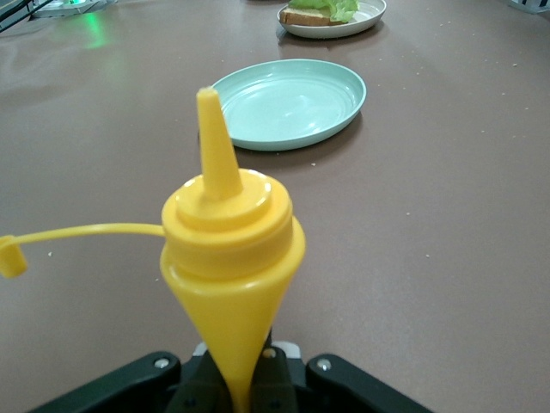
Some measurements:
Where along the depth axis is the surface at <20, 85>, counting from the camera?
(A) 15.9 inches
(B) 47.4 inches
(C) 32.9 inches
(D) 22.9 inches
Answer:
(D)
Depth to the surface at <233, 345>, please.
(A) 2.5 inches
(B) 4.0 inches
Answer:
(B)
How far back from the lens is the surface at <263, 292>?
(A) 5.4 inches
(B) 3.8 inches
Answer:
(B)
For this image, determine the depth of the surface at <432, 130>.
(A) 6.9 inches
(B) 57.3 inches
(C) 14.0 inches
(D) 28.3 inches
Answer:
(C)
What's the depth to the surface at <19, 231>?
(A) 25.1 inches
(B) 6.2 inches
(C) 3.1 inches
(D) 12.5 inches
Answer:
(D)
